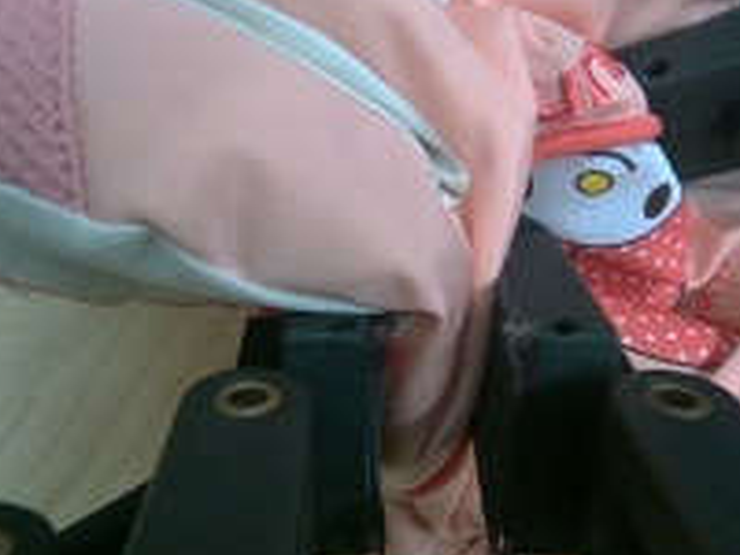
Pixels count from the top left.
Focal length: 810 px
Please compute the straight-line distance between the spot at pixel <131, 190> and the spot at pixel <294, 468>.
Options: 0.4 inches | 0.2 inches | 1.0 inches | 0.6 inches
Answer: 1.0 inches
Estimate the camera's range to the spot at pixel <57, 371>.
Options: 4.4 inches | 13.7 inches | 7.7 inches | 24.4 inches
Answer: 7.7 inches
What's the depth to the spot at pixel <131, 190>?
Options: 4.9 inches | 2.6 inches
Answer: 2.6 inches
How far away from the viewer does the spot at pixel <175, 253> sit?
Options: 2.7 inches | 0.8 inches | 1.2 inches | 1.8 inches
Answer: 2.7 inches
